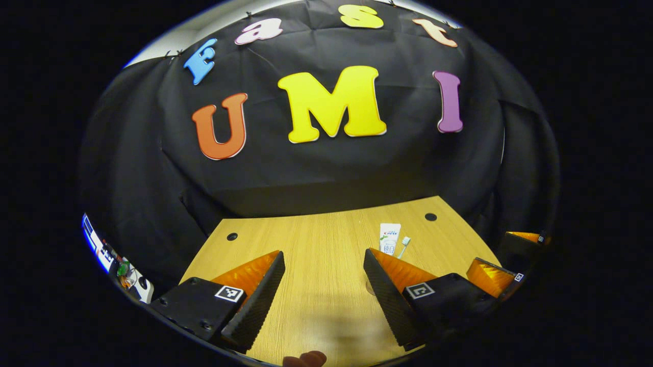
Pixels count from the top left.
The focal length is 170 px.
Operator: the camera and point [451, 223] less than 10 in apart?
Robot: no
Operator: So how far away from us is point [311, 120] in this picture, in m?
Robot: 0.618 m
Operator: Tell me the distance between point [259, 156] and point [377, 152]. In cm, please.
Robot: 51.5 cm
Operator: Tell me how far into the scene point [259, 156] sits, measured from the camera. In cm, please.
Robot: 65.8 cm
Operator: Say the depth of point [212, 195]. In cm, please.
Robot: 70.7 cm
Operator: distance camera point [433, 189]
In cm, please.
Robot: 76.0 cm
